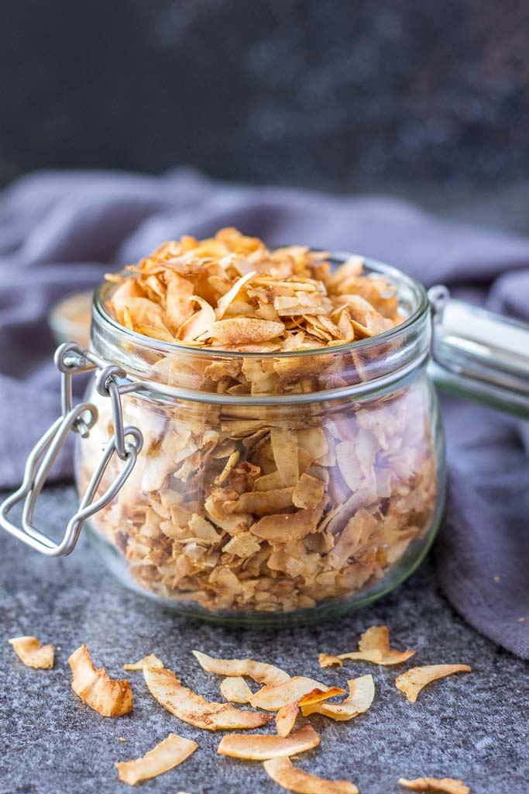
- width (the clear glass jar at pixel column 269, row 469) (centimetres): 10.7
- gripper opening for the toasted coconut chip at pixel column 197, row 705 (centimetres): 0.9
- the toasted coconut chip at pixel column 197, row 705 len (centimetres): 3.5
